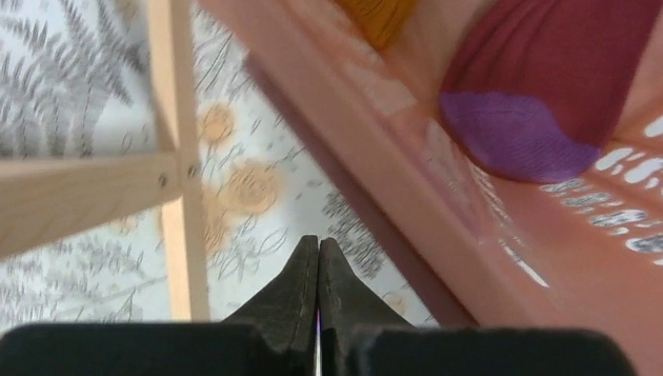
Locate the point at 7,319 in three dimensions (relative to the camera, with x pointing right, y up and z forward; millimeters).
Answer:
(-209, -85, 285)

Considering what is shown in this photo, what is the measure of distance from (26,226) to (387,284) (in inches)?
6.54

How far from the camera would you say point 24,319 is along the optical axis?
0.283 meters

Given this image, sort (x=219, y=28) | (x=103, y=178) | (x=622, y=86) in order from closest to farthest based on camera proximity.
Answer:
1. (x=103, y=178)
2. (x=622, y=86)
3. (x=219, y=28)

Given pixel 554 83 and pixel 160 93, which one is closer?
pixel 554 83

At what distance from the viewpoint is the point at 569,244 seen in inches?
8.14

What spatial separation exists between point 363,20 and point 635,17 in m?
0.113

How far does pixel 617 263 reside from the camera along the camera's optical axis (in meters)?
0.205

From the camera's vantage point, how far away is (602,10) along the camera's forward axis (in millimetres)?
191

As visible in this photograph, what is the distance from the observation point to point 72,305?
275 mm

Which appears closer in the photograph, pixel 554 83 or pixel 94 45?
pixel 554 83

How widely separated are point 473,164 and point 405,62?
5.8 cm

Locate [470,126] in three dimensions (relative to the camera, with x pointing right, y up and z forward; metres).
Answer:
(0.064, 0.028, 0.210)

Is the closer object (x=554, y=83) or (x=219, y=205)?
(x=554, y=83)

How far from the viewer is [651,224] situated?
0.680 feet

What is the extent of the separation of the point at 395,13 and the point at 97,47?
163mm

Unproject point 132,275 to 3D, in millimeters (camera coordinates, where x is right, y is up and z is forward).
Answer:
(-118, -52, 265)

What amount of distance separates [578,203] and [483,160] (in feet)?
0.161

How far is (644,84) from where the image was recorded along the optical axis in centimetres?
20.1

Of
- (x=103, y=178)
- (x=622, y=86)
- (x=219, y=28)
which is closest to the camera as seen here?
(x=103, y=178)

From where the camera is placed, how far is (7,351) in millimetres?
33

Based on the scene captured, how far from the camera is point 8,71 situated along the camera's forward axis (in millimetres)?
258

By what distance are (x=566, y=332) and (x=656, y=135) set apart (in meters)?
0.214
